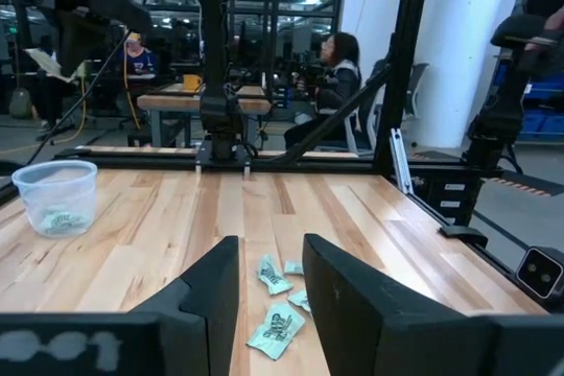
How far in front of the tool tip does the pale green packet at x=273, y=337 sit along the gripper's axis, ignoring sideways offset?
150 millimeters

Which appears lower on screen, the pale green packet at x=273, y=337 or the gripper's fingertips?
the pale green packet at x=273, y=337

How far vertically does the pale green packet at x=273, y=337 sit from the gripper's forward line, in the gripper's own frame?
down: 178 millimeters

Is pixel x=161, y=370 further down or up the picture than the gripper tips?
down

